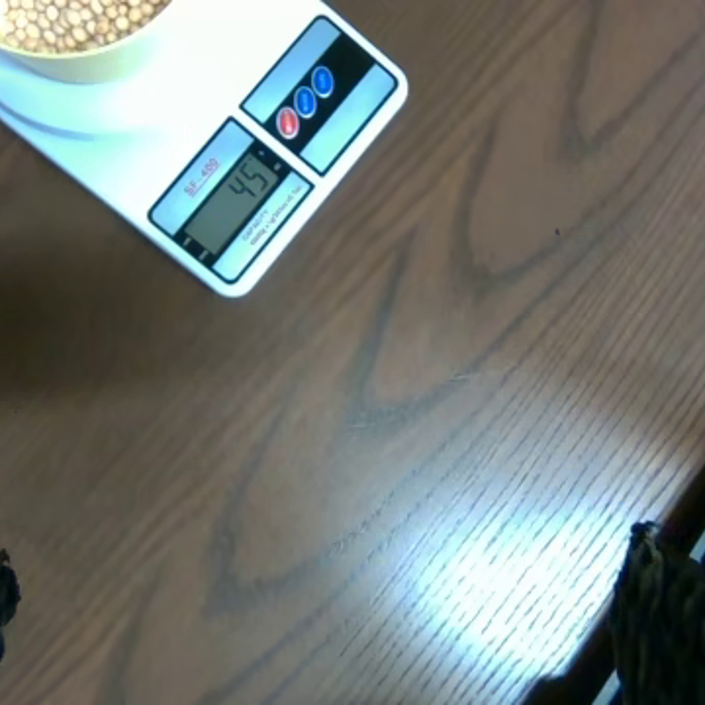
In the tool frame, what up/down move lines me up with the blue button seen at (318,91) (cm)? 4.9 centimetres up
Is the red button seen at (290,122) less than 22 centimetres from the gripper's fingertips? No
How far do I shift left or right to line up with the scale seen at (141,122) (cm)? 8.6 centimetres to the left
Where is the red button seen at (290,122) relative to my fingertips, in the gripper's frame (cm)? 1.4 centimetres to the left, then 3.5 centimetres up, then 27.5 centimetres forward
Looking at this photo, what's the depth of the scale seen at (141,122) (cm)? 31.1 centimetres
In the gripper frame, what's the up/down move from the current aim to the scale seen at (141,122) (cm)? 3.7 centimetres up
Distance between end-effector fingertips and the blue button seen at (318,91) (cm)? 28.9 centimetres
